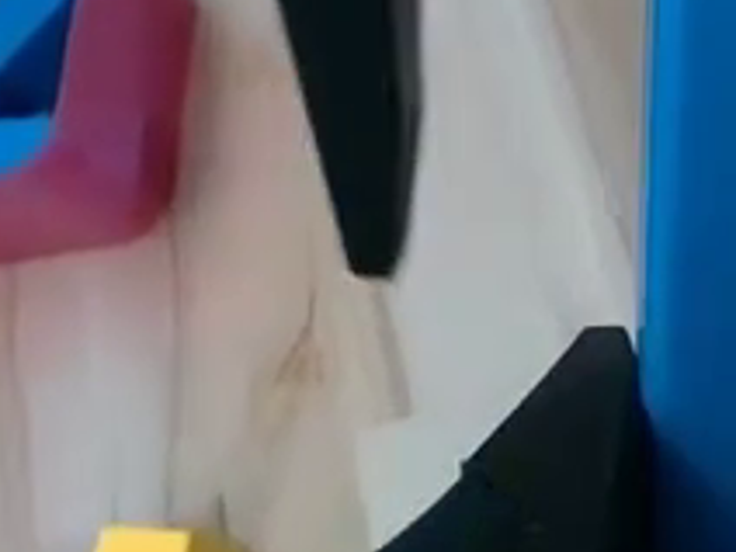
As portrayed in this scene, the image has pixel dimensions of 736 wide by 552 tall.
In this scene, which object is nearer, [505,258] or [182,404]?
[505,258]

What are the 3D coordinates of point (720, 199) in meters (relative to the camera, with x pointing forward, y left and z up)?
(0.082, -0.027, 0.006)

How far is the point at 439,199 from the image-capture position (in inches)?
14.58

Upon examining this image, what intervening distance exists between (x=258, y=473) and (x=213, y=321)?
0.184 ft

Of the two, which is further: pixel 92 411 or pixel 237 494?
pixel 92 411

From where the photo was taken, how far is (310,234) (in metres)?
0.388

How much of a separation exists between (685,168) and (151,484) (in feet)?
1.046

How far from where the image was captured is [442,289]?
1.176ft

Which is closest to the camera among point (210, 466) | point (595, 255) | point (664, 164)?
point (664, 164)

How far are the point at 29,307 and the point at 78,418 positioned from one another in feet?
0.164

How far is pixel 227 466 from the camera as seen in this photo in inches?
14.57

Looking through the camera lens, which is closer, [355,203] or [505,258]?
[355,203]

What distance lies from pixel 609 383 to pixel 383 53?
33mm

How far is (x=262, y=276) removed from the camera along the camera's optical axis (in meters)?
0.390

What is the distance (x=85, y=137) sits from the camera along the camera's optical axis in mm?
371

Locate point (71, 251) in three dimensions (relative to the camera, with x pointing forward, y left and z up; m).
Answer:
(0.428, 0.101, 0.010)

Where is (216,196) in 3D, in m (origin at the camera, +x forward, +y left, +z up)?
(0.410, 0.050, 0.028)

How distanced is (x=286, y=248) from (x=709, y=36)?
0.313 meters

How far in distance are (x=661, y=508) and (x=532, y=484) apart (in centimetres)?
1.9

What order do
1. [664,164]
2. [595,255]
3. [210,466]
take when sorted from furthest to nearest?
[210,466]
[595,255]
[664,164]

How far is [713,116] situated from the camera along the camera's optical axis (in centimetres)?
8.1

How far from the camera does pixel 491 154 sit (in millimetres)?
368

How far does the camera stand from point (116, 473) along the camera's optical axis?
0.386m
